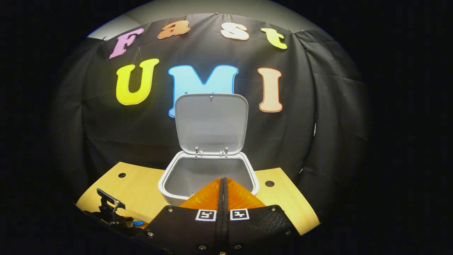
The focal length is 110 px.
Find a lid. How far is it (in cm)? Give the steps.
Pixel: (211, 113)
Endpoints: (176, 123), (246, 123)
Size in the image = 246 - 176 = 70 px
Physical size ~ 19.3 cm
Distance = focal length * physical size / size in the image = 110 * 19.3 / 70 = 30.3 cm
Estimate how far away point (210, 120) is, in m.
0.29
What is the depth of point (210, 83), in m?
0.49
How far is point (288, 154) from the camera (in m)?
0.66
